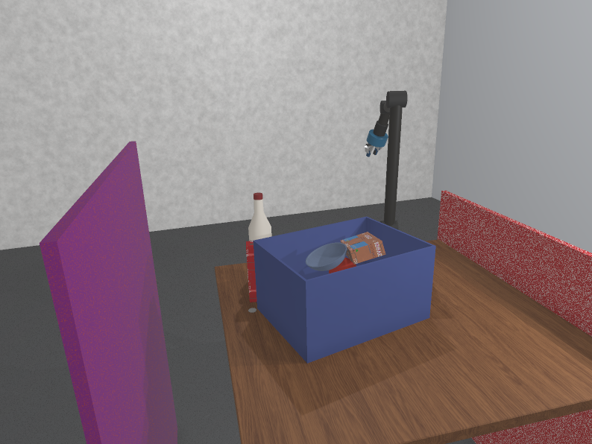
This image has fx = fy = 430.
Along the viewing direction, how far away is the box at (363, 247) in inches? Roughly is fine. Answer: 45 inches.
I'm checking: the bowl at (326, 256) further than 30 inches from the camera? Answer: Yes.
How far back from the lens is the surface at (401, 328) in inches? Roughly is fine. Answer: 46 inches.
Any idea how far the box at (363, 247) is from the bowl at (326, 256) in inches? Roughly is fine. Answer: 5 inches.
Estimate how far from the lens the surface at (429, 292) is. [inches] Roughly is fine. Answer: 47 inches.
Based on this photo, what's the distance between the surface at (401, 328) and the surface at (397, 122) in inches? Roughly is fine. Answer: 26 inches.
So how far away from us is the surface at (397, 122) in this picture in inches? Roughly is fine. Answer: 55 inches.
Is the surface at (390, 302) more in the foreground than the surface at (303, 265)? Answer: Yes.
